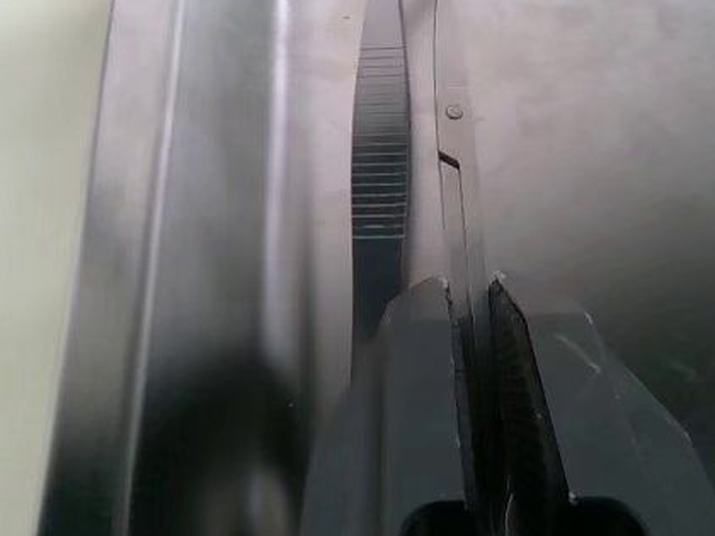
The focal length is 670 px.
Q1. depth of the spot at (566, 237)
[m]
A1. 0.109 metres

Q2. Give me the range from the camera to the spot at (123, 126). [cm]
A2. 9.7 centimetres

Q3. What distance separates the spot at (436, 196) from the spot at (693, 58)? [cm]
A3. 5.6 centimetres

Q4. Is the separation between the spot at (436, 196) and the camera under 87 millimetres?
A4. No

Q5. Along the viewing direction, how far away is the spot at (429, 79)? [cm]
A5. 12.4 centimetres

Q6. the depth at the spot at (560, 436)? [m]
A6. 0.064 metres

